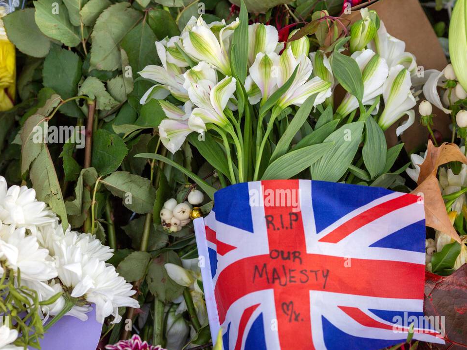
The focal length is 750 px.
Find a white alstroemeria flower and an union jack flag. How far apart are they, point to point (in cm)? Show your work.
White alstroemeria flower: pixel (397, 100), depth ≈ 72.5 cm
Union jack flag: pixel (312, 273), depth ≈ 66.3 cm
Offset across the image ≈ 18.5 cm
Depth offset = 72.5 - 66.3 = 6.2 cm
Total distance = √(offset across the image² + depth offset²) = √(18.5² + 6.2²) = 19.5 cm
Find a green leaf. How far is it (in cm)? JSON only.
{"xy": [240, 46], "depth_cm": 68.0}
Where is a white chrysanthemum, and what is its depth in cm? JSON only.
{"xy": [91, 277], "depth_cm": 65.8}
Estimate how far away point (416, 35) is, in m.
0.820
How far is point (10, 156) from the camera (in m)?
0.833
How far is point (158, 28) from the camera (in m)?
0.789
